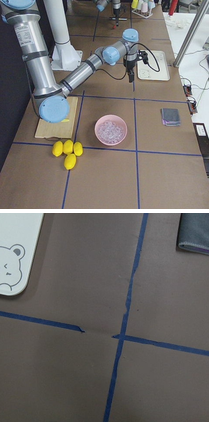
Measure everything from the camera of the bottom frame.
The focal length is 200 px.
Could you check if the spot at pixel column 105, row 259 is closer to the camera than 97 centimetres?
Yes.
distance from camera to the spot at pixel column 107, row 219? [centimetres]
Roughly 41.4 centimetres.
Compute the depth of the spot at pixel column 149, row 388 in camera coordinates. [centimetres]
That's 37.9 centimetres.
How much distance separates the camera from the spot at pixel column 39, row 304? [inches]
Maybe 15.9 inches.
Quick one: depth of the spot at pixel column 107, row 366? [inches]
It's about 15.2 inches away.
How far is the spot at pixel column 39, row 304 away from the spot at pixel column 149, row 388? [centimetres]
roughly 26.9 centimetres
